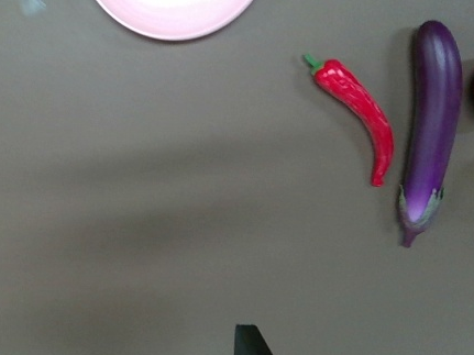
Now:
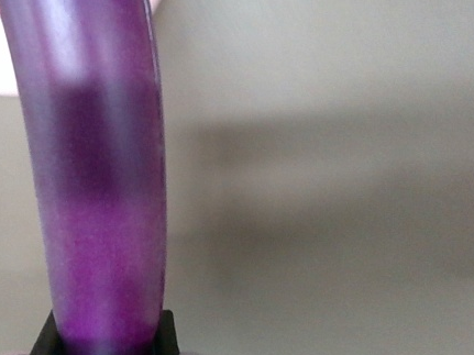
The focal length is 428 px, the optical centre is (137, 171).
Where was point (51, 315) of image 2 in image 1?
on the gripper
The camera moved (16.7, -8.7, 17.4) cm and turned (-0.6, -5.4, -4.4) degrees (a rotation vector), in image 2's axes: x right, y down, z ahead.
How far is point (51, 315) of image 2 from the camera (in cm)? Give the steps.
In image 1: it moves with the camera, so can't triangulate
Estimated depth ≈ 15.2 cm
